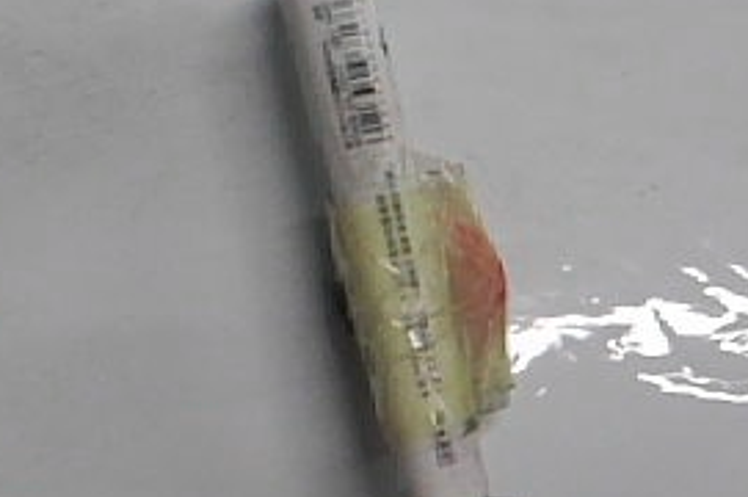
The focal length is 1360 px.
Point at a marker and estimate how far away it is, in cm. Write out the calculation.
Pixel: (385, 244)
Edges: (338, 257), (433, 236)
Span in pixels = √((433 − 338)² + (257 − 236)²) = 97 px
Real span ≈ 1.6 cm
Distance = focal length × real span ÷ span in pixels = 1360 × 1.6 ÷ 97 = 22.4 cm
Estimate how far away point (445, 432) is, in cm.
23.0
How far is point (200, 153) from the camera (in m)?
0.251
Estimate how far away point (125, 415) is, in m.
0.249
